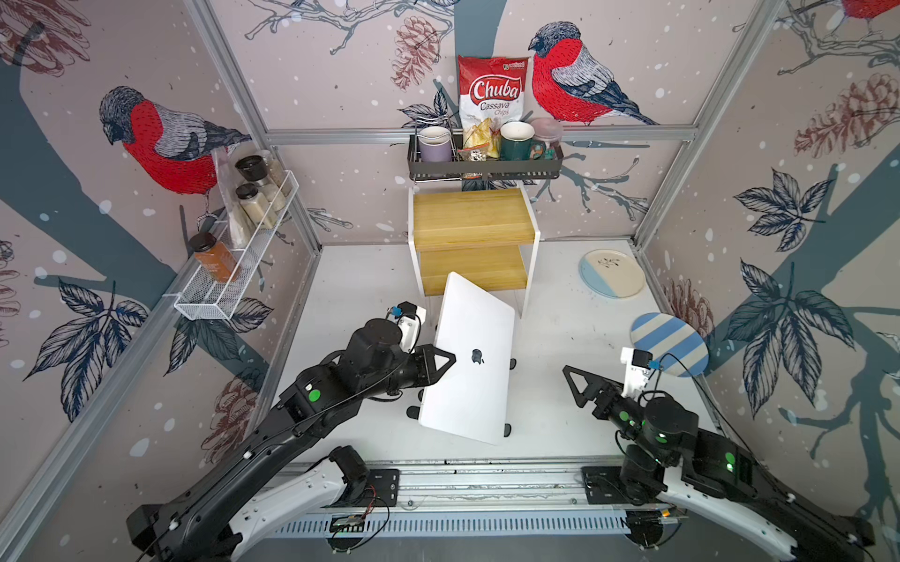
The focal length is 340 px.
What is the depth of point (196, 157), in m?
0.739
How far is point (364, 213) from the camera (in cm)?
117.5
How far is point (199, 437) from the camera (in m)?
0.736
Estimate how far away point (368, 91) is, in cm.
88.8
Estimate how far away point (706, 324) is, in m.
0.953
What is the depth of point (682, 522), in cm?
69.6
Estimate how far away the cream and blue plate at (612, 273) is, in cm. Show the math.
Actual span ≈ 21.5 cm
Opposite edges: (580, 273), (644, 273)
Span in the image = 644 - 580 = 64 px
Depth = focal length × actual span / span in the image = 340 × 21.5 / 64 = 114.2 cm
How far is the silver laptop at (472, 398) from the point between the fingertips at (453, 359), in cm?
9.7
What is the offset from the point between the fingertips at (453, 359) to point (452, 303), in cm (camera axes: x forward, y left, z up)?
3.1, 0.3, 10.5
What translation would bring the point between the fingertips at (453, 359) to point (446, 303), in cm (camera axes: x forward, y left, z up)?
3.1, 1.5, 10.5
